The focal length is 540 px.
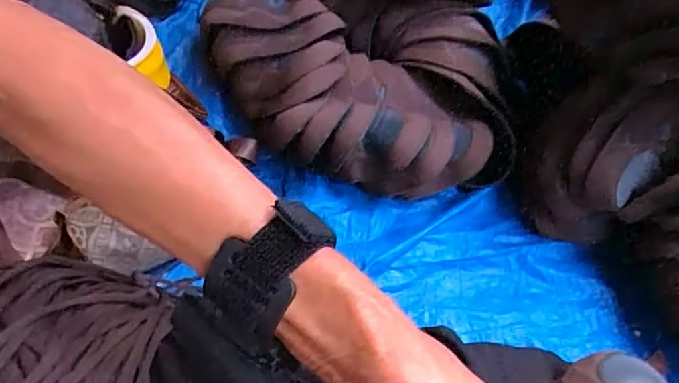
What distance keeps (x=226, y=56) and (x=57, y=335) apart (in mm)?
611

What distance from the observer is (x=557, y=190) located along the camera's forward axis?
74.7 cm

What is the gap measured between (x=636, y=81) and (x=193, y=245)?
619mm

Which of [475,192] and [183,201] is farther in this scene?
[475,192]

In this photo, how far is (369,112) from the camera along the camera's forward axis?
0.75m

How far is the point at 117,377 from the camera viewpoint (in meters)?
0.30

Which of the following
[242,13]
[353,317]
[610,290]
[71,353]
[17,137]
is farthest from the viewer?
[242,13]

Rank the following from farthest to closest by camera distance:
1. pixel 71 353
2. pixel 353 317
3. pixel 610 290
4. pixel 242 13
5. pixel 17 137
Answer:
pixel 242 13
pixel 610 290
pixel 71 353
pixel 17 137
pixel 353 317

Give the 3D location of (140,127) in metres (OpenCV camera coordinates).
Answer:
(-0.076, -0.025, 0.203)

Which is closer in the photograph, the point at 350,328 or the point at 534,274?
the point at 350,328

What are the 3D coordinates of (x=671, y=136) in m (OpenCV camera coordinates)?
(0.380, -0.062, 0.643)

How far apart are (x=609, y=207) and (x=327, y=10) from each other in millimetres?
463

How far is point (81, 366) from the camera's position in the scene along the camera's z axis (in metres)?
0.29

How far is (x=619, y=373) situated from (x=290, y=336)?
392mm

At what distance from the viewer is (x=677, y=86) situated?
0.62 m

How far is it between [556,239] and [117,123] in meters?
0.68

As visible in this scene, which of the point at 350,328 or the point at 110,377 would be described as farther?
the point at 110,377

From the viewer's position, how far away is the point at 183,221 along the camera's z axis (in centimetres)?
20.6

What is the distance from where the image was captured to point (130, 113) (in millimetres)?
203

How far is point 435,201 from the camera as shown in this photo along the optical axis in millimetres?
795

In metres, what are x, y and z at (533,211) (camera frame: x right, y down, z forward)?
(0.269, 0.029, 0.764)

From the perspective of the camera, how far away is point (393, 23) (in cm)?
86.0

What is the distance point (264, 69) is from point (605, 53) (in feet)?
1.49
